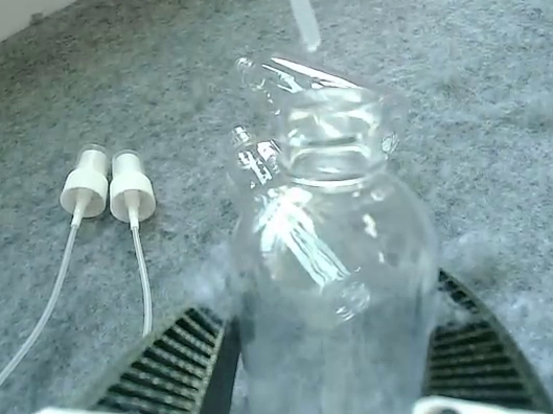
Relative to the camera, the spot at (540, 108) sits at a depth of 27 centimeters.
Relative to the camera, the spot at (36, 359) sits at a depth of 21 centimeters.
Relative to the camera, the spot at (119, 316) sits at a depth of 22 centimeters.
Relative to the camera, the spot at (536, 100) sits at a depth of 27 centimeters.
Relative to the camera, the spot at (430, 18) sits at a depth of 34 centimeters.
